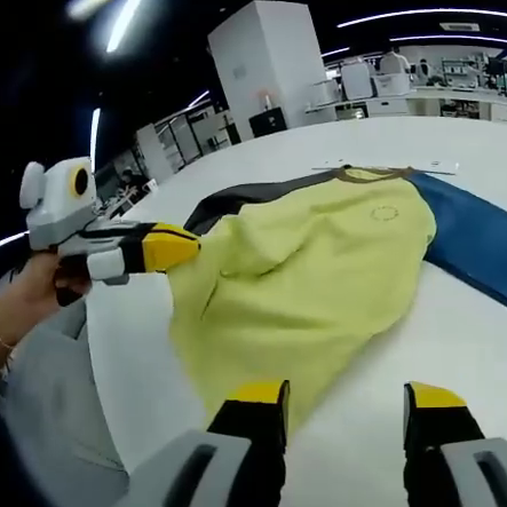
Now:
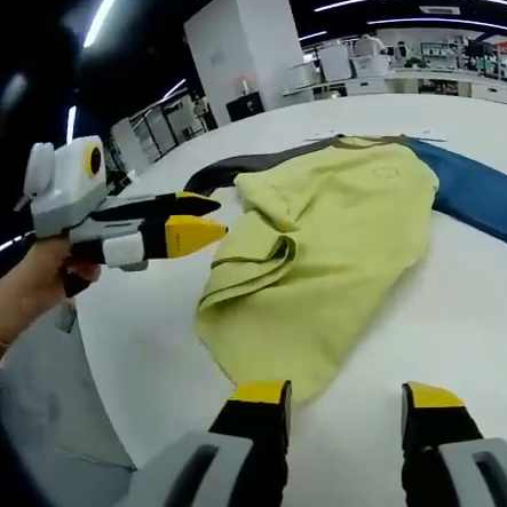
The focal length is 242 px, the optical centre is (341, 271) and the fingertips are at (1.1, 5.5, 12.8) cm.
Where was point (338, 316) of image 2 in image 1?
[309, 372]
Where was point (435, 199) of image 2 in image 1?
[428, 250]
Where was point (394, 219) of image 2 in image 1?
[381, 271]
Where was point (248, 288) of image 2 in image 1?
[229, 331]
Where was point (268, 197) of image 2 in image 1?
[259, 240]
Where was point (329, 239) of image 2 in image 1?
[312, 290]
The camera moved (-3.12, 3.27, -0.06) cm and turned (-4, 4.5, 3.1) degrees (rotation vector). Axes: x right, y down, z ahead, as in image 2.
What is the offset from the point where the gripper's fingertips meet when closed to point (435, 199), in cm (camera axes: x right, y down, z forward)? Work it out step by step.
In image 1: (428, 250)
Lens distortion: too large to triangulate
Estimated depth ≈ 22.6 cm
Right of the camera ≈ 9.6 cm
Down from the camera ≈ -7.3 cm
Offset = (right, down, depth) − fingertips = (9.6, -7.3, 22.6) − (1.1, 5.5, 12.8) = (8.5, -12.8, 9.8) cm
If I closed now, would that point be between the fingertips? no
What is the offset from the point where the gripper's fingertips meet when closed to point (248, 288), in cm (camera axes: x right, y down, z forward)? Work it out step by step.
In image 1: (229, 331)
Lens distortion: too large to triangulate
Estimated depth ≈ 18.5 cm
Right of the camera ≈ -7.5 cm
Down from the camera ≈ 1.4 cm
Offset = (right, down, depth) − fingertips = (-7.5, 1.4, 18.5) − (1.1, 5.5, 12.8) = (-8.6, -4.1, 5.7) cm
If I closed now, would that point be between the fingertips? no
